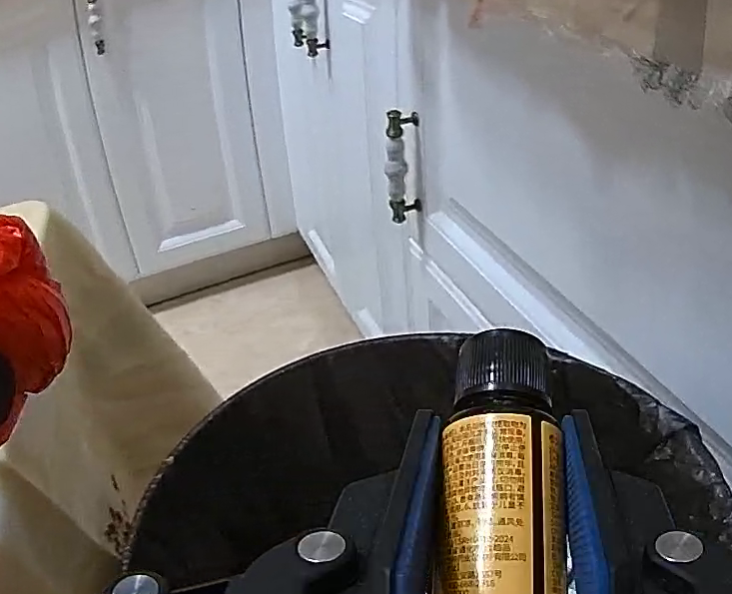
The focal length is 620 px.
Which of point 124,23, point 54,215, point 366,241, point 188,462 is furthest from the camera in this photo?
point 124,23

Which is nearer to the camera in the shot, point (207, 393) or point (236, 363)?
point (207, 393)

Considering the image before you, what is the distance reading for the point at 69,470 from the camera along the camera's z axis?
262 mm

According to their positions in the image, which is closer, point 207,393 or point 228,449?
point 228,449

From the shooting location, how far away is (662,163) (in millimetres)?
293

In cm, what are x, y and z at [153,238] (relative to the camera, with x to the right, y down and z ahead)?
(-44.7, -11.7, 122.8)

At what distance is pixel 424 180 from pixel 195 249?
80.7 centimetres

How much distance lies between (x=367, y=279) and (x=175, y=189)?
0.514 metres

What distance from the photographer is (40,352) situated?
0.145m

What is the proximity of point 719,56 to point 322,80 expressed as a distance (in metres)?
0.716

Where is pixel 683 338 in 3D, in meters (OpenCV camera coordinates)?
(0.179, 0.025, 0.317)

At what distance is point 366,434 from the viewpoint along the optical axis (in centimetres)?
35.2

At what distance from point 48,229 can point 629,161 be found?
0.352 m

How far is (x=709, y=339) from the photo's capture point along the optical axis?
29.7cm

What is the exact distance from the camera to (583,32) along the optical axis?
238 millimetres

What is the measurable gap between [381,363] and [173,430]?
21.6cm

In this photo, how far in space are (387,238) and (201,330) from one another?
649mm

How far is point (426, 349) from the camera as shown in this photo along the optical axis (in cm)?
35.0

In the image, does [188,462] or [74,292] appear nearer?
[188,462]

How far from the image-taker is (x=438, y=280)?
0.638 m

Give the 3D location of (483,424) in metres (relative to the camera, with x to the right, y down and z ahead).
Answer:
(0.021, 0.023, 0.108)

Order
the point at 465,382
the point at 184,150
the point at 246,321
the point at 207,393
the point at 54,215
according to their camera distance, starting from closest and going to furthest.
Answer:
the point at 465,382, the point at 54,215, the point at 207,393, the point at 184,150, the point at 246,321

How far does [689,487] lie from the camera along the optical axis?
25.1 centimetres
